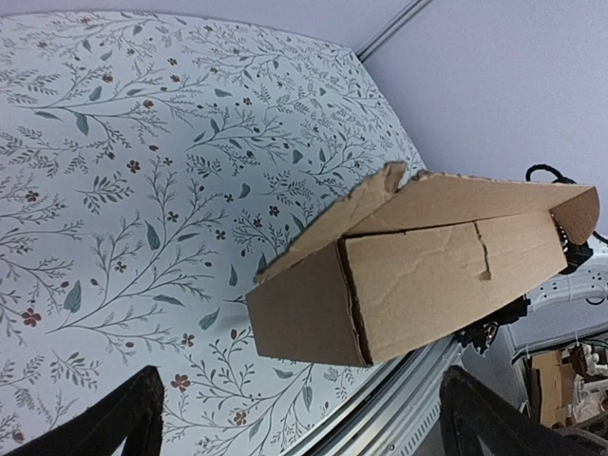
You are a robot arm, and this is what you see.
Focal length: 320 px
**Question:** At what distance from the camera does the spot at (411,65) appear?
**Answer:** Its depth is about 0.826m.

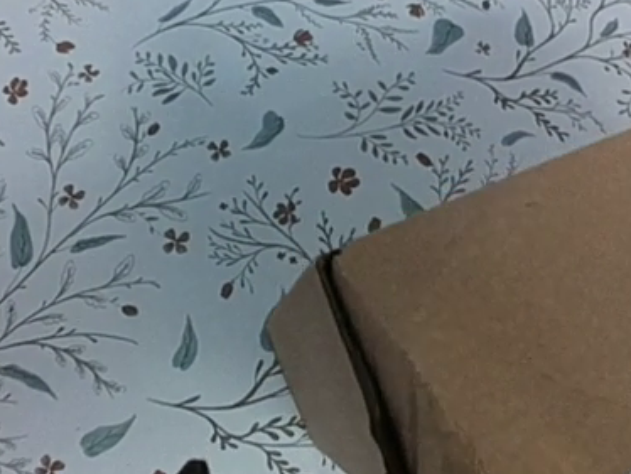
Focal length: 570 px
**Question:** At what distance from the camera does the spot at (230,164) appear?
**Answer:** Its depth is about 0.301m.

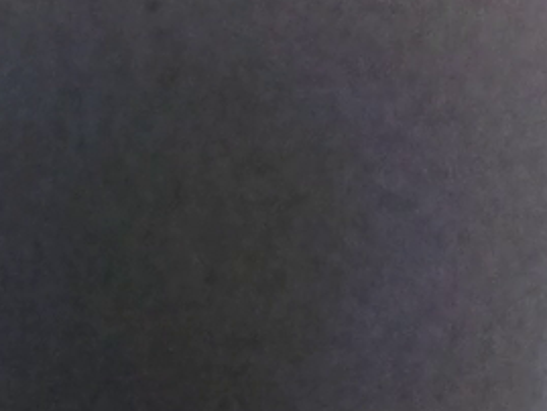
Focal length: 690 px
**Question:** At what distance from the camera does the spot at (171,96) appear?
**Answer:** Its depth is about 0.043m.

